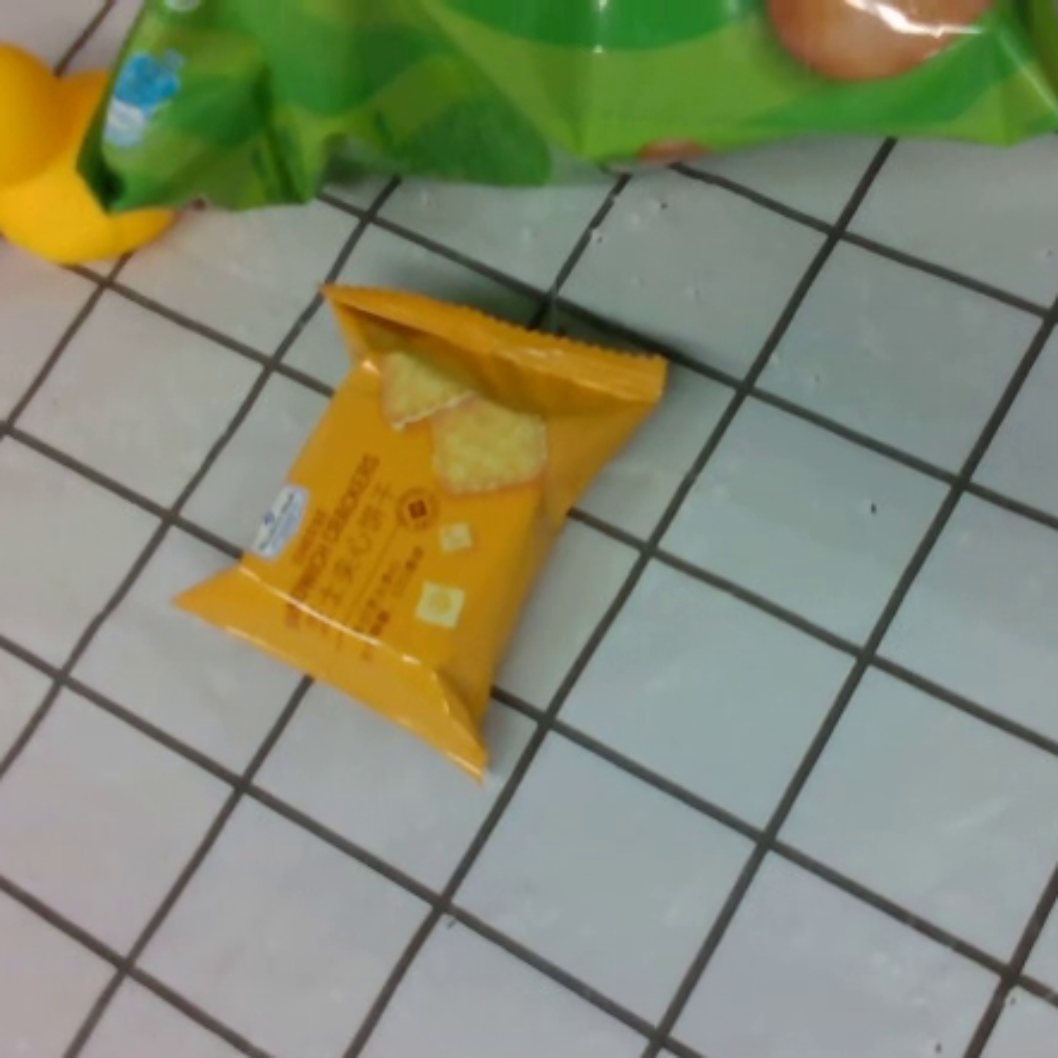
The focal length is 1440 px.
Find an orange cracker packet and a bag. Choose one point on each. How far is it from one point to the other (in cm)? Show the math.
Orange cracker packet: pixel (392, 562), depth: about 26.2 cm
Bag: pixel (249, 101), depth: about 26.8 cm
Offset across the image: about 8.9 cm
Depth offset = 26.8 - 26.2 = 0.6 cm
Total distance = sqrt(offset across the image^2 + depth offset^2) = sqrt(8.9^2 + 0.6^2) = 8.9 cm
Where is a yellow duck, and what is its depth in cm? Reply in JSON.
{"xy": [3, 118], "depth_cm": 30.2}
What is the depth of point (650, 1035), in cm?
25.3
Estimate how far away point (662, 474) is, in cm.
28.7
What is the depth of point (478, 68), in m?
0.263
